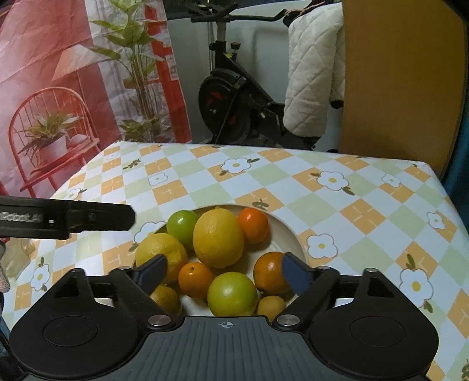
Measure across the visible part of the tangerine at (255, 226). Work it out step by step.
Physical size ≈ 4.4 cm
Edge pixels: (248, 207), (261, 243)
Size in pixels = √((261 − 248)² + (243 − 207)²) = 38 px
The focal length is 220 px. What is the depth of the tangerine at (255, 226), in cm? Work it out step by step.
Depth = focal length × physical size ÷ size in pixels = 220 × 4.4 ÷ 38 = 25.5 cm
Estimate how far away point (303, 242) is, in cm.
25.3
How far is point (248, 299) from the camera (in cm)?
16.8
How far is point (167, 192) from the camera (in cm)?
37.2
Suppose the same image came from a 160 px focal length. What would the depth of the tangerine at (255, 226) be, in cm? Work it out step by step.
Depth = focal length × physical size ÷ size in pixels = 160 × 4.4 ÷ 38 = 18.5 cm
